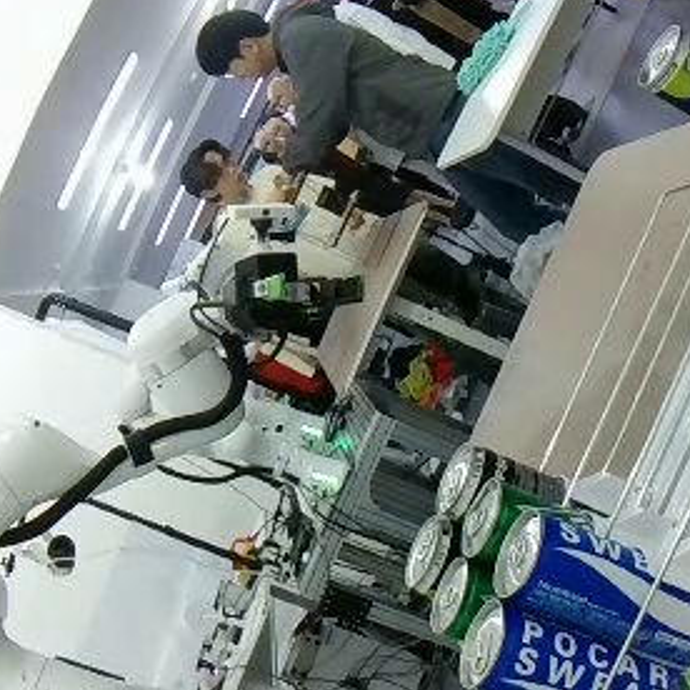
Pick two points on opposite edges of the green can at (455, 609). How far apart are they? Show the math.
Real size ~ 4.9 cm
Endpoints: (442, 637), (478, 565)
Apparent size = sqrt((478 - 442)**2 + (637 - 565)**2) = 80 px
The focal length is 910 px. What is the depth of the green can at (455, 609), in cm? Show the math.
Distance = focal length * real size / apparent size = 910 * 4.9 / 80 = 55.7 cm
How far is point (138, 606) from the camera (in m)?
2.913
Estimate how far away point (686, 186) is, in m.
0.820
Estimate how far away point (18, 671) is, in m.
0.905
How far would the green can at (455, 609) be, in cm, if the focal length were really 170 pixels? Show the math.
Distance = focal length * real size / apparent size = 170 * 4.9 / 80 = 10.4 cm
